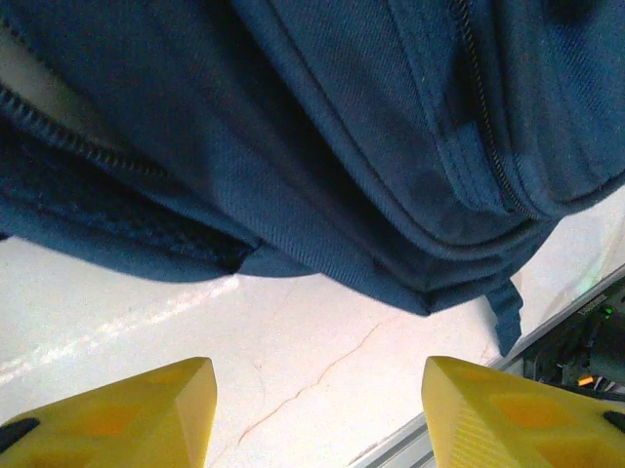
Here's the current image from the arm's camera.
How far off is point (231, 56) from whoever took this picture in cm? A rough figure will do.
approx. 8 centimetres

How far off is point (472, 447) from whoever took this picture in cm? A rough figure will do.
approx. 7 centimetres

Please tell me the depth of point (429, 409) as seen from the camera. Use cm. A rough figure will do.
approx. 9 centimetres

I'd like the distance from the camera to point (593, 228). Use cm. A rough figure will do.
approx. 33 centimetres

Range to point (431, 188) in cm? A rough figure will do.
approx. 12 centimetres

